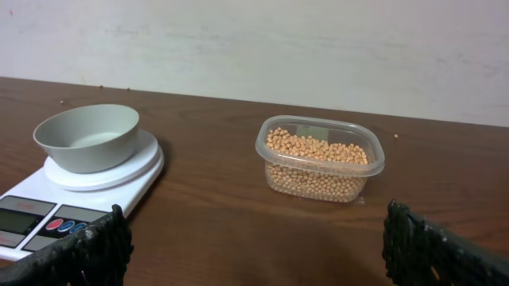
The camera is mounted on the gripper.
Query: If the robot kept only the left half of the image, would the part of the white scale at (60, 199) still be visible?
Result: Yes.
Query: In an unaltered print of this photo, which half, left or right, should you tell a friend to check for the part of the white scale at (60, 199)?
Result: Left.
